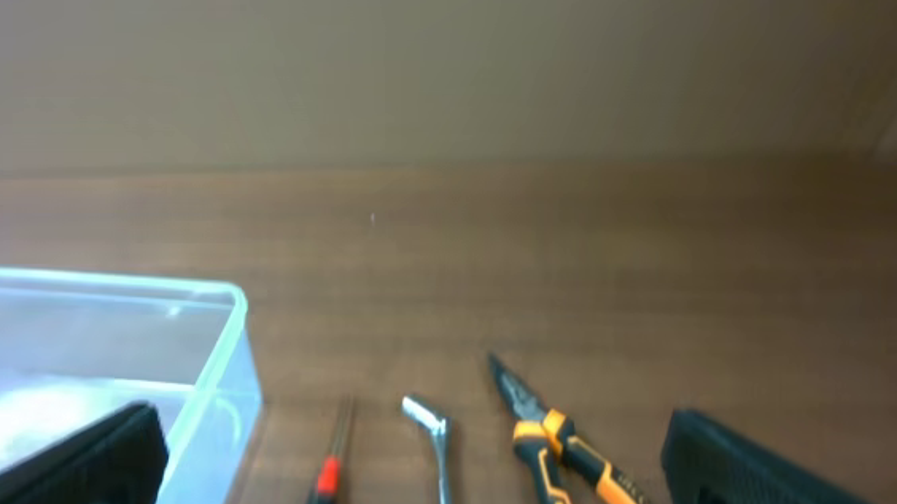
Given a maximum fingertip travel of 5.3 in, is the bent metal wrench seen at (444, 472) out of reach of the gripper? Reply YES or NO. YES
Without moving the gripper, would the black-and-red screwdriver seen at (328, 471) need to be moved left to get in line with it? Reply YES or NO. NO
